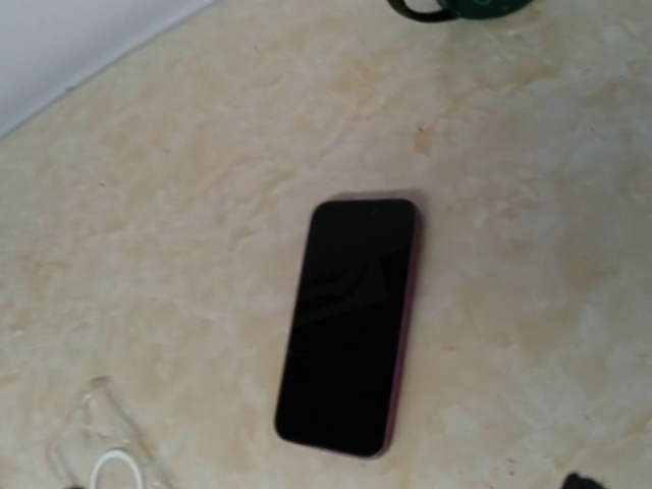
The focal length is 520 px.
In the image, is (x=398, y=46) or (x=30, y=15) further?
(x=30, y=15)

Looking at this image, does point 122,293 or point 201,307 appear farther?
point 122,293

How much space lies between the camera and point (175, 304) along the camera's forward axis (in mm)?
368

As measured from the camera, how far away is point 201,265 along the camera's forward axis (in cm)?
36.9

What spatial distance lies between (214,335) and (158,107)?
0.778 ft

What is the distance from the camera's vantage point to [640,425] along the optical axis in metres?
0.212

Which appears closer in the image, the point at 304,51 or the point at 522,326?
the point at 522,326

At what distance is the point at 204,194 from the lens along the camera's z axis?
0.392 m

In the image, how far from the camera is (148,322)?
37.4 cm

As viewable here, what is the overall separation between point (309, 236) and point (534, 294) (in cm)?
13.8

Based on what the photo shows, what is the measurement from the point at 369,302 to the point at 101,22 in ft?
1.459

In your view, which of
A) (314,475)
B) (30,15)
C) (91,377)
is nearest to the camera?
(314,475)

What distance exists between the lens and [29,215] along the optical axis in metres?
0.513

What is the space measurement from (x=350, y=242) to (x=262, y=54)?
0.672 ft

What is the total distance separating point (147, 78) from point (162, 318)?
25.5 centimetres

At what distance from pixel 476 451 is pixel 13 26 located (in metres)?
0.598

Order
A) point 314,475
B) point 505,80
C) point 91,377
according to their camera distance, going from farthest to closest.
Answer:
point 91,377 > point 505,80 > point 314,475

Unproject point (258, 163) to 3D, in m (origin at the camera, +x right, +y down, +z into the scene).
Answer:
(-0.046, -0.060, 0.377)

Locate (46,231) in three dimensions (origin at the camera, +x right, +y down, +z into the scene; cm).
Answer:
(-27.5, -1.3, 48.4)

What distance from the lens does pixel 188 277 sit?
0.370 metres

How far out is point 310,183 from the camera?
0.348 m

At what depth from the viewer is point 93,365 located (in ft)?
1.274

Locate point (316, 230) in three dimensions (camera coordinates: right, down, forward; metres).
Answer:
(-0.003, -0.009, 0.321)
